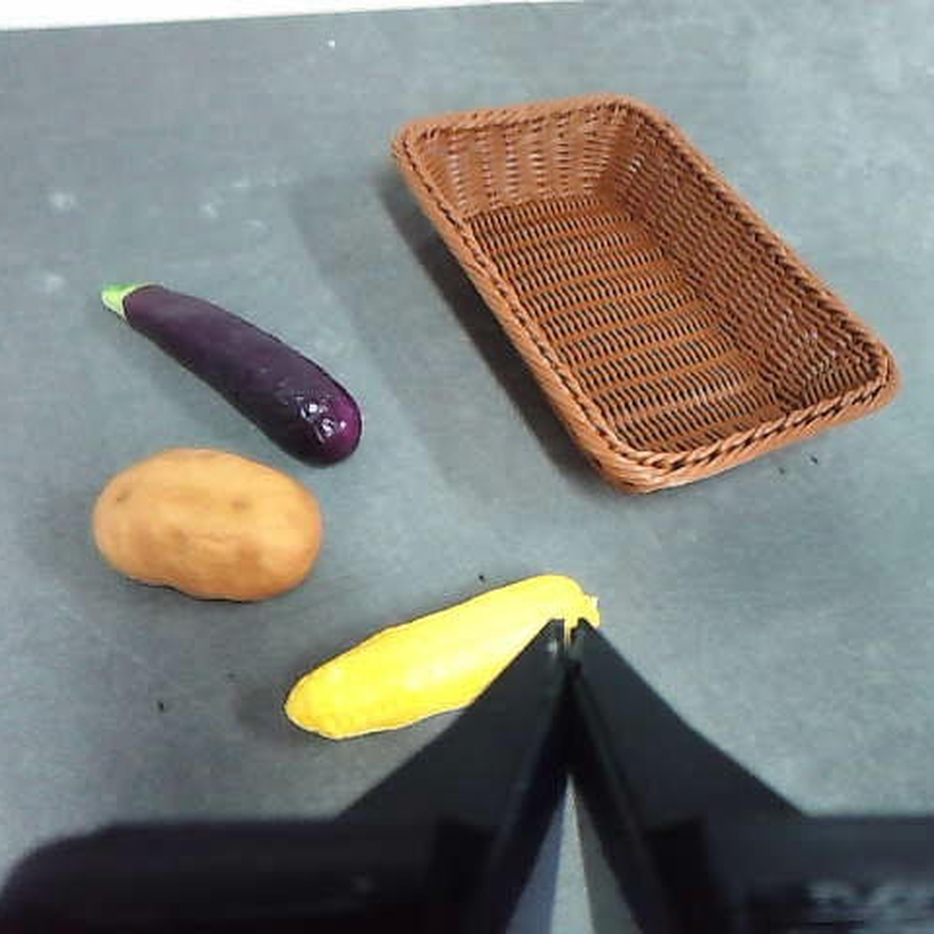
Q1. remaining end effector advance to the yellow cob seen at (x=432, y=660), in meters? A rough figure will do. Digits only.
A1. 0.19

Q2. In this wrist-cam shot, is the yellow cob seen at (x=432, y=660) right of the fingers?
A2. no

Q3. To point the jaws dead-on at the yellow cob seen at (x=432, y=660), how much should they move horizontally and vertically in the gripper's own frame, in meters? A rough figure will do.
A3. left: 0.05; down: 0.13

